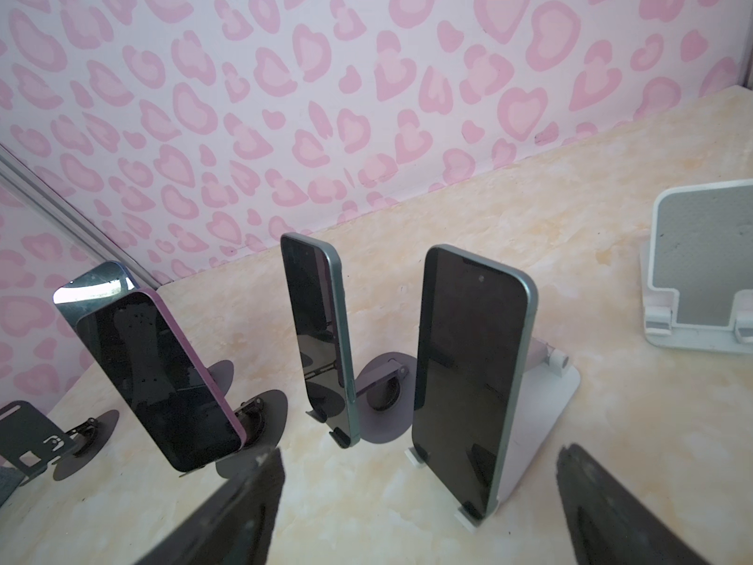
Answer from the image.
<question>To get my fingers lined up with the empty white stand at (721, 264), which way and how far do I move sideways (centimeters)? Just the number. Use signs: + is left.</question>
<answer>-19.6</answer>
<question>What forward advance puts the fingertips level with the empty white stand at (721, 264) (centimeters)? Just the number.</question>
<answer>12.1</answer>
